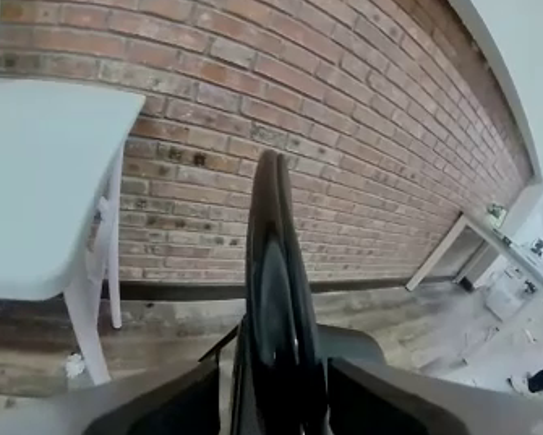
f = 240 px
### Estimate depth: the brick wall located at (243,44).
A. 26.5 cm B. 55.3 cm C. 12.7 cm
B. 55.3 cm

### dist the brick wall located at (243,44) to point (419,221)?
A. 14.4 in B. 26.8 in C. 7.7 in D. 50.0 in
D. 50.0 in

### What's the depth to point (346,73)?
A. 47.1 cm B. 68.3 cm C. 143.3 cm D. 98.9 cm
B. 68.3 cm

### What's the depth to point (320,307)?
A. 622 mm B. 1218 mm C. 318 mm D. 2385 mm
B. 1218 mm

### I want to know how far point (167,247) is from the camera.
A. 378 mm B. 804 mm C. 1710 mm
B. 804 mm

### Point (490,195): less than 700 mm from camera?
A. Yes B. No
B. No

